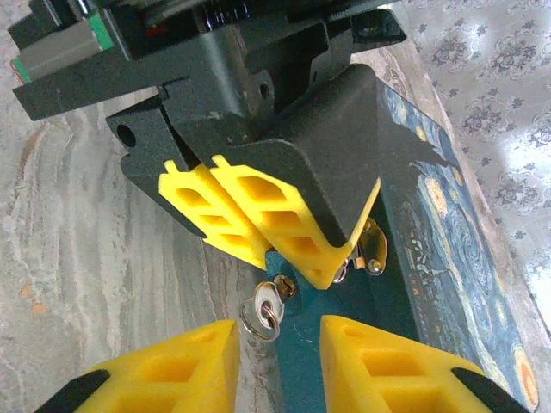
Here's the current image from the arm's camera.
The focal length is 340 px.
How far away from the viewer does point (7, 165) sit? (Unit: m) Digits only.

0.128

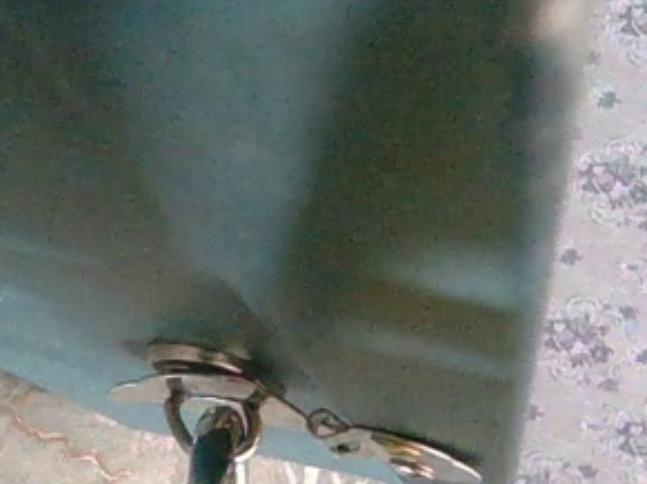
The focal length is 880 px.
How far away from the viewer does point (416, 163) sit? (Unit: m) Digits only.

0.056

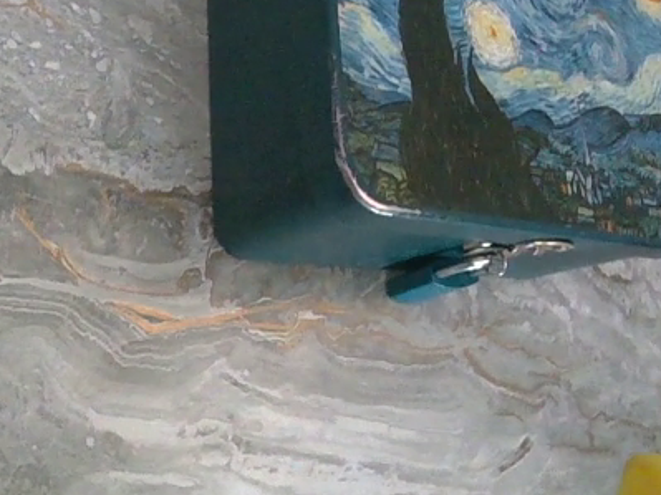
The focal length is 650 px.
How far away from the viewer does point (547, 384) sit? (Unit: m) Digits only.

0.296

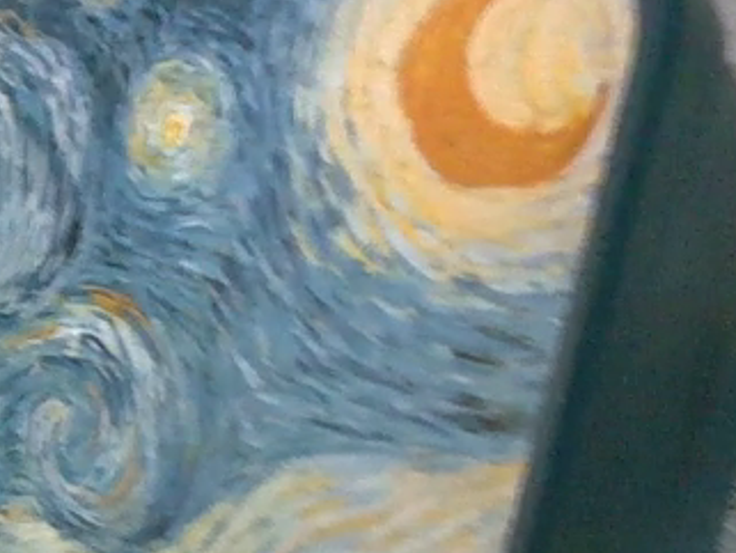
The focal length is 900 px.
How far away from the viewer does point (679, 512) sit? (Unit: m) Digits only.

0.097

